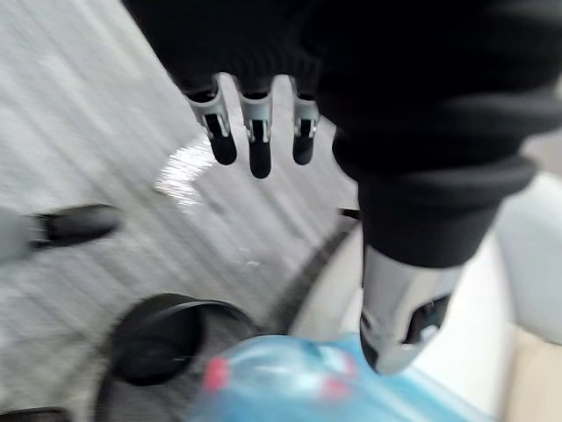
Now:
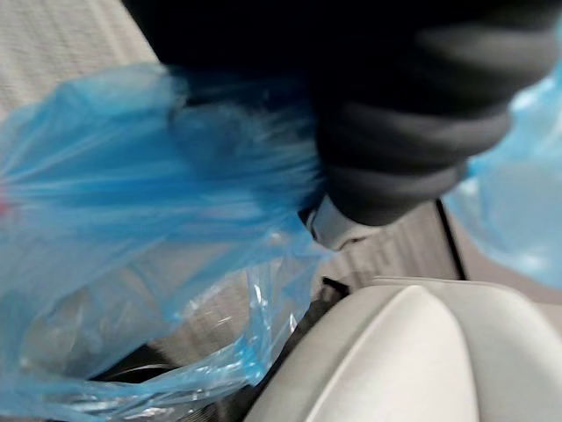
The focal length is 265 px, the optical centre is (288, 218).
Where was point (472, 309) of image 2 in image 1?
[531, 196]
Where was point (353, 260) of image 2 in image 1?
hidden
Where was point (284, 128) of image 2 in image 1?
moved
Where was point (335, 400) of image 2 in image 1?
hidden
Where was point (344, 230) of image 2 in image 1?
on the gripper
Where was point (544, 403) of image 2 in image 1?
out of view
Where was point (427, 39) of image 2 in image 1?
on the gripper
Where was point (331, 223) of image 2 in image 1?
on the gripper
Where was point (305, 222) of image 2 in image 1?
on the gripper
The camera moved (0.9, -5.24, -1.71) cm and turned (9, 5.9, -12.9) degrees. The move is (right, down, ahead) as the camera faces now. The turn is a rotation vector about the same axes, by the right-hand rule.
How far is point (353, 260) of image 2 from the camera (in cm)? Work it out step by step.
Same point in image 1: hidden, so can't triangulate
Depth by eye: about 100.9 cm
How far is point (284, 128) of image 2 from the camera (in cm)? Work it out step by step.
Same point in image 1: it moved, so can't triangulate
Depth by eye: about 8.0 cm
